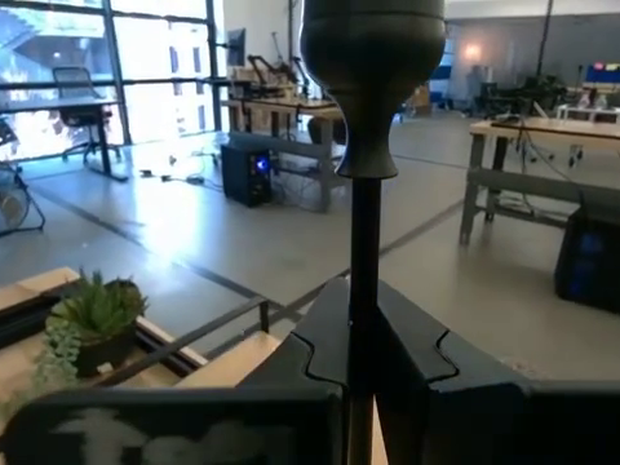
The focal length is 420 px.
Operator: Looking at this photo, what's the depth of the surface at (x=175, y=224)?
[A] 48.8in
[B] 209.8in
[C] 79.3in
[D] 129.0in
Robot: D
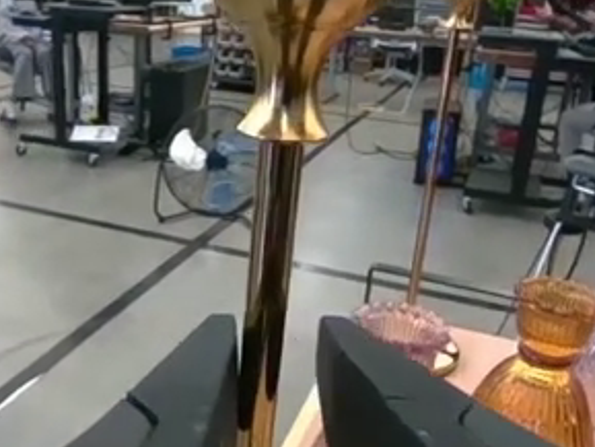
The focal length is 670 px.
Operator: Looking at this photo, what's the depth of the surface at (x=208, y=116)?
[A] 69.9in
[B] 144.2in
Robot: B
